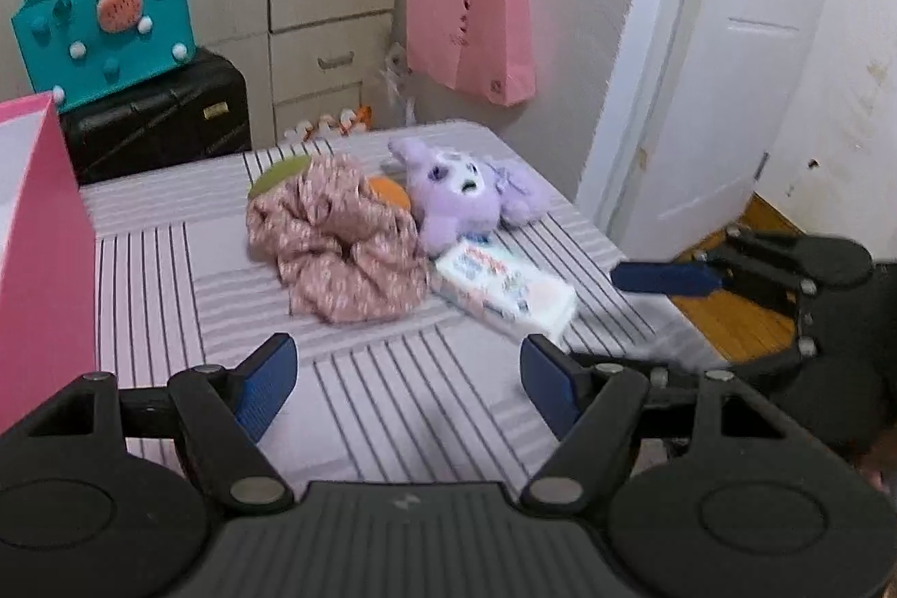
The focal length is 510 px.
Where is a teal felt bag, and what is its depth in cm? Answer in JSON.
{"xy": [108, 23], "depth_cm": 64.8}
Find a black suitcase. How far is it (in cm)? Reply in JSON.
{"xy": [184, 116], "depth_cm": 80.3}
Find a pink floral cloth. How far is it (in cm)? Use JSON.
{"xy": [343, 248], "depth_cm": 29.9}
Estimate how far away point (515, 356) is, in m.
0.27
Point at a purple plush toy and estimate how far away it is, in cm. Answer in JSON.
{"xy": [460, 196], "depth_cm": 32.3}
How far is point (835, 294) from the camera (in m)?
0.16
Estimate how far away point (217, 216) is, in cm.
33.8
